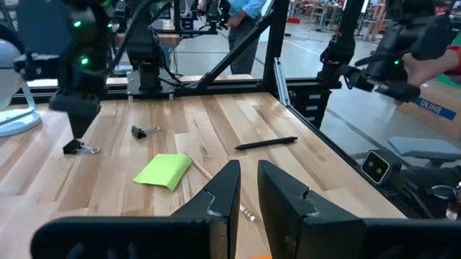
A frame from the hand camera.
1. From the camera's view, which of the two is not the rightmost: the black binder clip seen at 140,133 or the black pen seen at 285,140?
the black binder clip
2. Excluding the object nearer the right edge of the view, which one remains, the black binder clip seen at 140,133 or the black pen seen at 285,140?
the black binder clip
